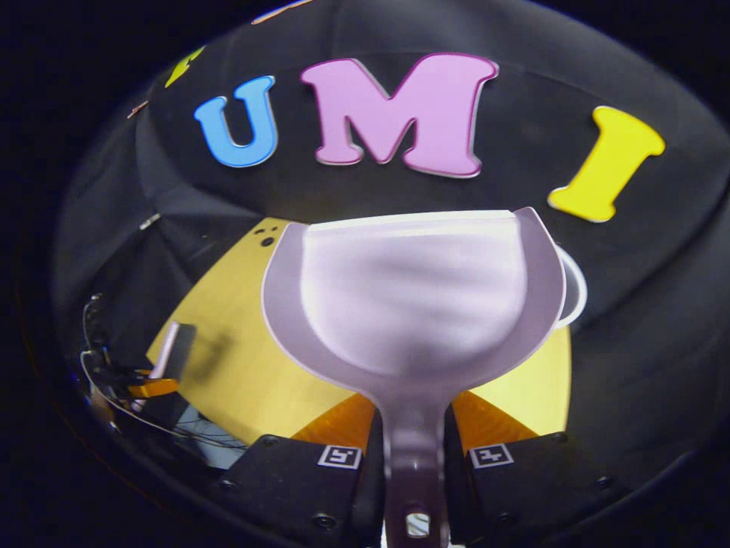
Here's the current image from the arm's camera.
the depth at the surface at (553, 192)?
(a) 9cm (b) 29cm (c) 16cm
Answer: b
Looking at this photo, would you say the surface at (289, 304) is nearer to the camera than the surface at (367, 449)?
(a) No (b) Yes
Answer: a
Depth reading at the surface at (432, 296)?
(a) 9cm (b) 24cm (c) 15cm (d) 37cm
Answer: c
